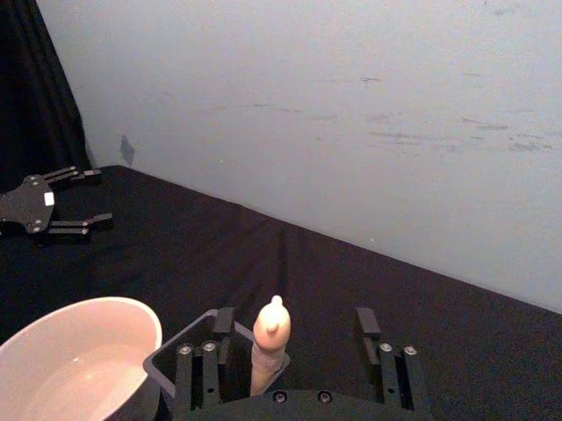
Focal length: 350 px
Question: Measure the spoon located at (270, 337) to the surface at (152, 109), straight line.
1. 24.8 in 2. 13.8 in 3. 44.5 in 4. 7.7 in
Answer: 1

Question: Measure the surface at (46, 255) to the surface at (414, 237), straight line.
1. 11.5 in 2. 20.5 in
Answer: 2

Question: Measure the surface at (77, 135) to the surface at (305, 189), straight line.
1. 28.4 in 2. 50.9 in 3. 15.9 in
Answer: 1

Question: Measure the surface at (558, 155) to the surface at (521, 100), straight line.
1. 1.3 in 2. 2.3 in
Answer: 2

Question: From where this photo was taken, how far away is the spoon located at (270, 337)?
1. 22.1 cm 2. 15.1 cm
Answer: 2

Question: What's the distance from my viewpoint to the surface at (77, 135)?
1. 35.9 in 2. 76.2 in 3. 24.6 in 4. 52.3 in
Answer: 1

